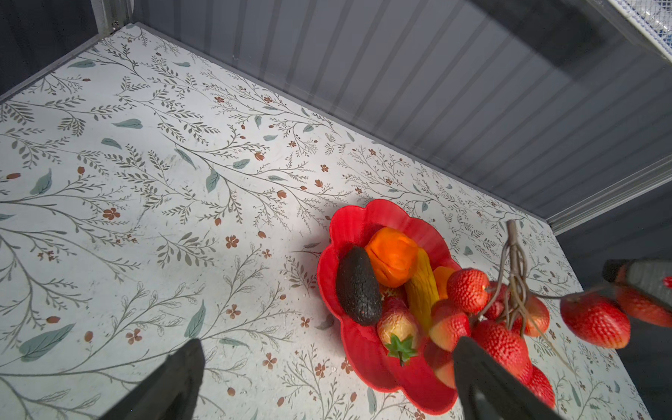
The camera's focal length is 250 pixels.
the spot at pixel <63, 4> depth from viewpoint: 14.3 inches
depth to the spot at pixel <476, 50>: 18.8 inches
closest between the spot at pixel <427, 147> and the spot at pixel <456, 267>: The spot at pixel <456, 267>
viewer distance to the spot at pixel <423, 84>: 20.9 inches
